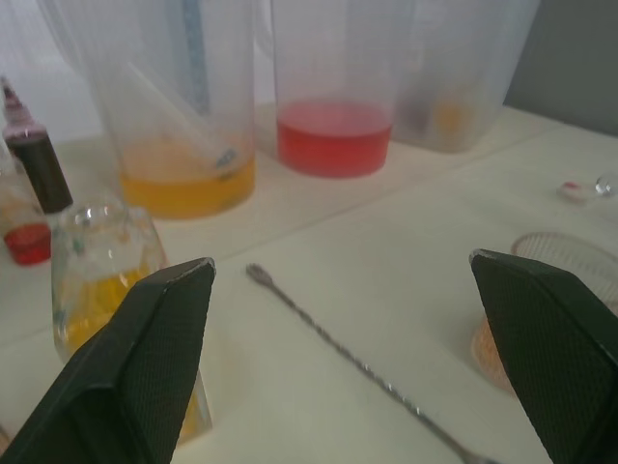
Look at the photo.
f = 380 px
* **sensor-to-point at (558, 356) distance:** 67 mm.
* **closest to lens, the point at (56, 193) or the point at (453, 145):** The point at (56, 193).
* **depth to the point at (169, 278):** 78 mm.
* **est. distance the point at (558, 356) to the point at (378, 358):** 238 mm.
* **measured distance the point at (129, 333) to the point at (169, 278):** 16 mm.
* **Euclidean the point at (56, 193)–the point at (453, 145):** 516 mm.
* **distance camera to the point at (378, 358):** 293 mm.
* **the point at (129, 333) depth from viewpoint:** 63 mm.
